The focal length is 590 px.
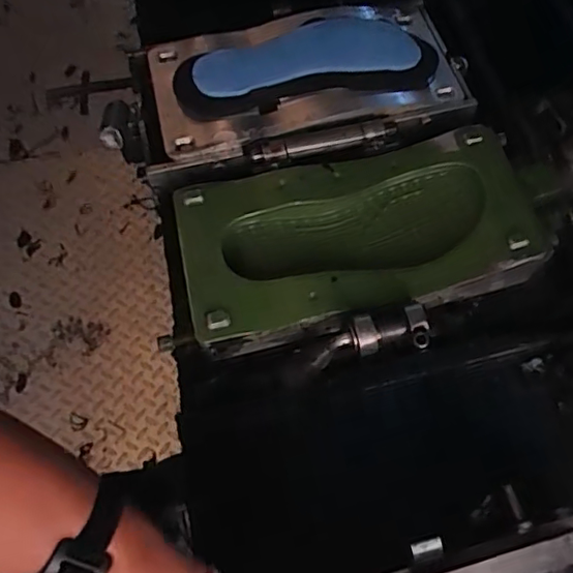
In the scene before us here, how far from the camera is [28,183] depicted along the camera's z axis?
1672mm

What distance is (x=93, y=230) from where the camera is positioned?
1.613 m

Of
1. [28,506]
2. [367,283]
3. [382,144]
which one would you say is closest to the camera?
[28,506]

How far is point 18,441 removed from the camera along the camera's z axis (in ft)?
1.261

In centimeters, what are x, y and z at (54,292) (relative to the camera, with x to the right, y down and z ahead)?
(-57.7, 0.8, 155.4)

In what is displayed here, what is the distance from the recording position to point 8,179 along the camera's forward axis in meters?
1.748

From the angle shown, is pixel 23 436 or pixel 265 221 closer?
pixel 23 436

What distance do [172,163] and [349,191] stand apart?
0.188m

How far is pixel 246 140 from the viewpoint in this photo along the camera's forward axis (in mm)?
615

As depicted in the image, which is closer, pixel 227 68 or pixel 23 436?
pixel 23 436

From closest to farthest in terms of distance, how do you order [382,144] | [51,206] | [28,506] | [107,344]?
[28,506], [382,144], [107,344], [51,206]

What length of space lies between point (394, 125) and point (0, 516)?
0.482 m

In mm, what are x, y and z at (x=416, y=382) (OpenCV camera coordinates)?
(151, 109, 678)

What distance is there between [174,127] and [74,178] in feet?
3.747

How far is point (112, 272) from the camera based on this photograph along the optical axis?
1559 mm

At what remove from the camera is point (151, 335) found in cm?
147.2

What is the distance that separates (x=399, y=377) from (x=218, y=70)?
39.6 cm

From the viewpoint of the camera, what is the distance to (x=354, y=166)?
24.06 inches

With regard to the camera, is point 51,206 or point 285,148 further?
point 51,206

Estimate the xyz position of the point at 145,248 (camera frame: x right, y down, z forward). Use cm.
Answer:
(-35.6, -10.1, 154.9)

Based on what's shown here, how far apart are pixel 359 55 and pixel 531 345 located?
386 mm

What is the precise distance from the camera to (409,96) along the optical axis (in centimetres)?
62.6

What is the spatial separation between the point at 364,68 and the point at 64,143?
1.294 meters
